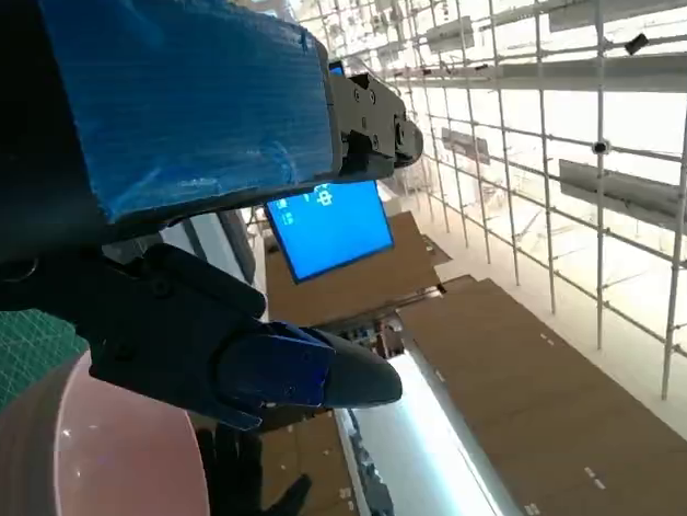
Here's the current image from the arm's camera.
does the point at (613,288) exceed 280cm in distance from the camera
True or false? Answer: True
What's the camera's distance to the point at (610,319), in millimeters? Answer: Looks like 3476mm.
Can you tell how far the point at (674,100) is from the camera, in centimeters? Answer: 261.5cm or so.
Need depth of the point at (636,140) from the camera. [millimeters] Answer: It's about 2940mm away.
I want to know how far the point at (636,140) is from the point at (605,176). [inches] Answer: Close to 15.3in.
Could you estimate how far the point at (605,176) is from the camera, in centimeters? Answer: About 328.3cm from the camera.
